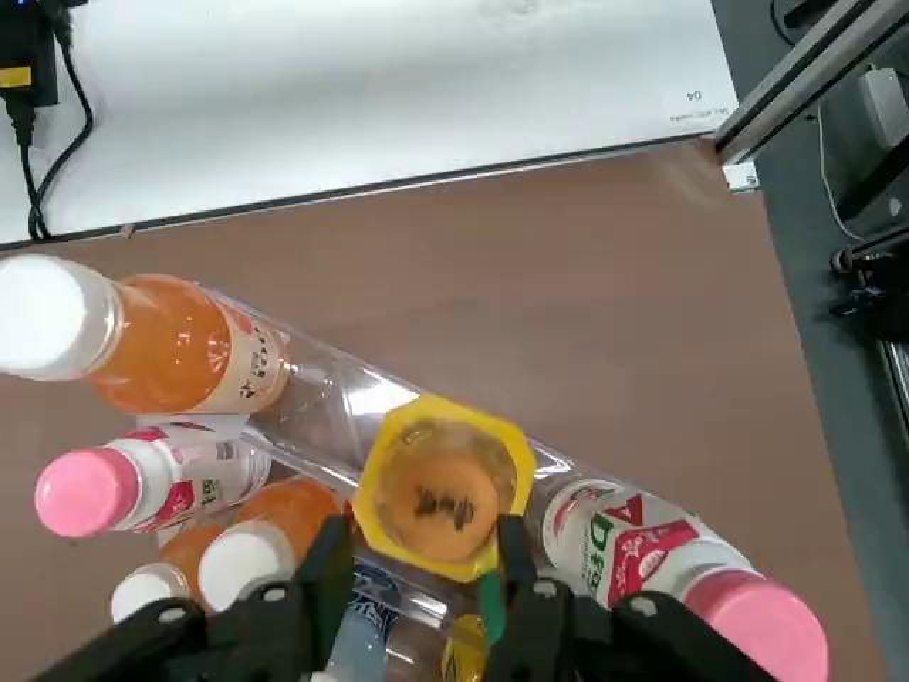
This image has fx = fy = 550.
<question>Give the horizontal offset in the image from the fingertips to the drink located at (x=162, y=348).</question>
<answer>11.0 cm left</answer>
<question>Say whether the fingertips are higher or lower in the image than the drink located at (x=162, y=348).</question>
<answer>lower</answer>
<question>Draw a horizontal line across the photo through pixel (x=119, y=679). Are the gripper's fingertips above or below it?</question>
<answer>above</answer>
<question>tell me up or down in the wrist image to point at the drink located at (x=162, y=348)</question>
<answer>up</answer>
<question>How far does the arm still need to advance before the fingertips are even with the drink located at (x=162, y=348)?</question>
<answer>about 7.0 cm</answer>
